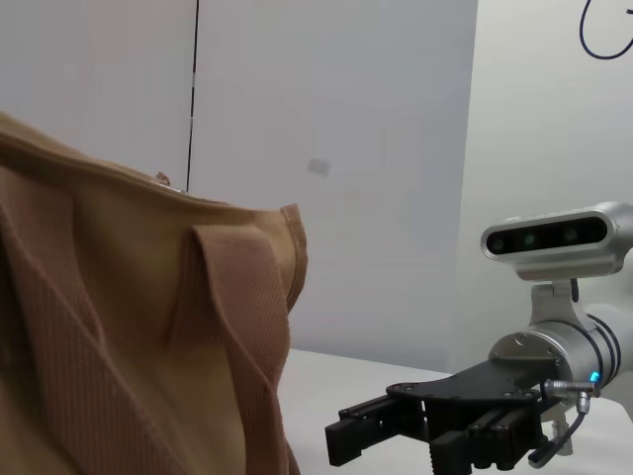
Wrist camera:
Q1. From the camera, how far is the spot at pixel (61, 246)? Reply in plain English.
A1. Its depth is about 234 millimeters.

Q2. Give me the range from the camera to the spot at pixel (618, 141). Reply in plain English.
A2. It's about 1657 millimeters away.

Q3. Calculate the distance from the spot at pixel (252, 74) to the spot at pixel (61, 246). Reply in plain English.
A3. approx 761 millimeters

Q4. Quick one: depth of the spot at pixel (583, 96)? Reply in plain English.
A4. I'd estimate 1685 millimeters.

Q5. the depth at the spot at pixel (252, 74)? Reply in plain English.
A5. Looks like 949 millimeters.

